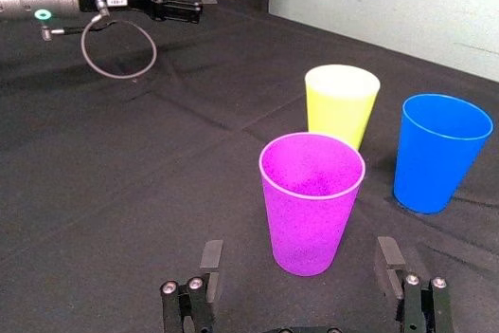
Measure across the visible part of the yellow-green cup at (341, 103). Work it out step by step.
Physical size ≈ 5.9 cm
Edge pixels: (305, 91), (371, 113)
Apparent size = √((371 - 305)² + (113 - 91)²) = 70 px
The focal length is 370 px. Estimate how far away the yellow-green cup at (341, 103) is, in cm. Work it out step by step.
Distance from the camera = focal length · physical size / apparent size = 370 · 5.9 / 70 = 31.2 cm
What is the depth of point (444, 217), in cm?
30.0
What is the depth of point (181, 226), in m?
0.29
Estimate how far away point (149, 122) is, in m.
0.41
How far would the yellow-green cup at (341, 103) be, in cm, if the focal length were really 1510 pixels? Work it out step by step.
Distance from the camera = focal length · physical size / apparent size = 1510 · 5.9 / 70 = 127.3 cm
